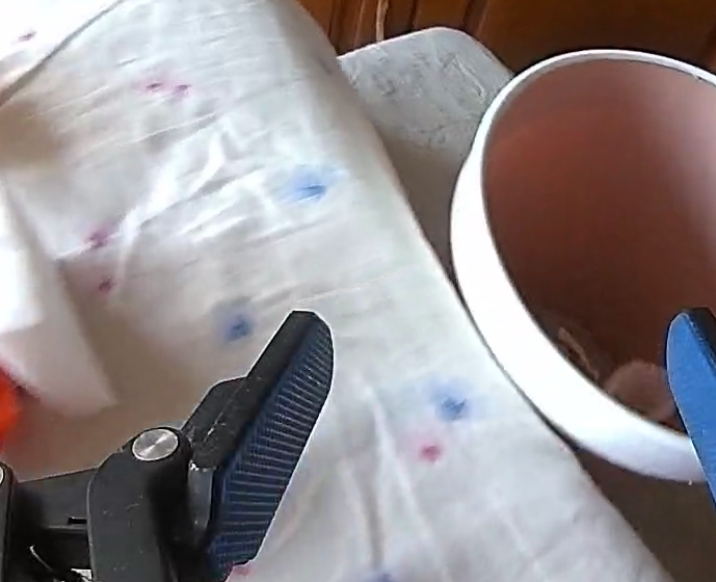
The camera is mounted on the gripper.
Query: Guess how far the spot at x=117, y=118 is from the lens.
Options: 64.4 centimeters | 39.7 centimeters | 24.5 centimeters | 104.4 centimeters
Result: 24.5 centimeters
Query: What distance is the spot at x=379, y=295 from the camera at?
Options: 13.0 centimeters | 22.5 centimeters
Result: 22.5 centimeters
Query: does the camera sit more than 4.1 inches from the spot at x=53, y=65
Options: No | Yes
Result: Yes
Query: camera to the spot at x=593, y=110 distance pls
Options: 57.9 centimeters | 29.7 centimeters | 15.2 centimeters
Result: 29.7 centimeters
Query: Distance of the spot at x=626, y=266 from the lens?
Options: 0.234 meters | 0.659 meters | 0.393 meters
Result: 0.393 meters
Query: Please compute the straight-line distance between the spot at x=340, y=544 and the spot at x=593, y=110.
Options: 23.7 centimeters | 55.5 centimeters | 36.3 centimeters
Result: 23.7 centimeters
